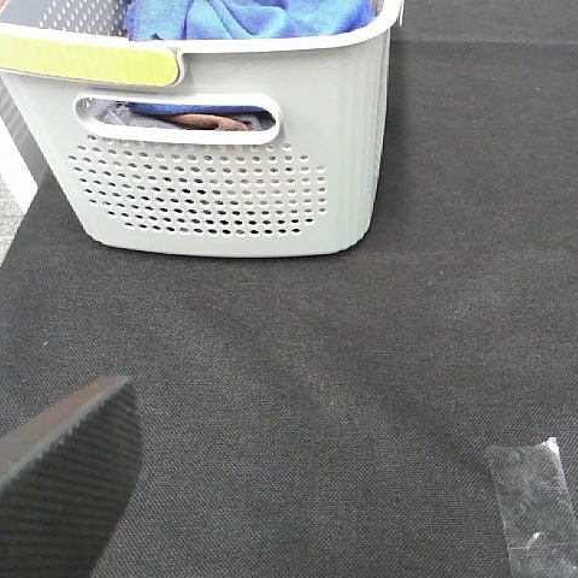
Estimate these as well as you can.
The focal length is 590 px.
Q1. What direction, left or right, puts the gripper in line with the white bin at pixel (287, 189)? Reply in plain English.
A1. left

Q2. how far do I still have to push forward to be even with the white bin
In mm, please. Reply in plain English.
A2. Approx. 298 mm.

